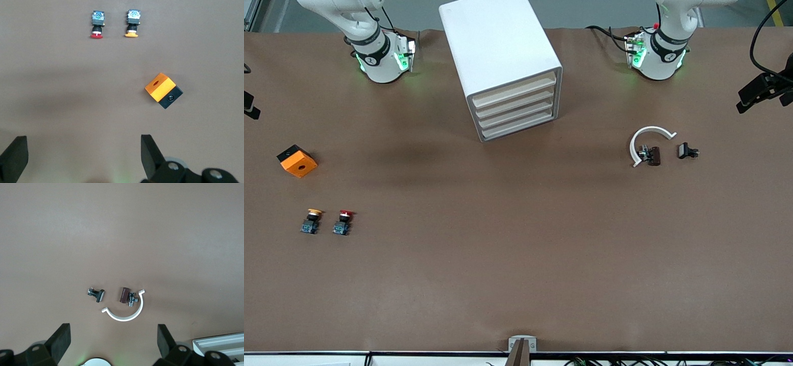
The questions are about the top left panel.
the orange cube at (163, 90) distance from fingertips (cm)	43.8
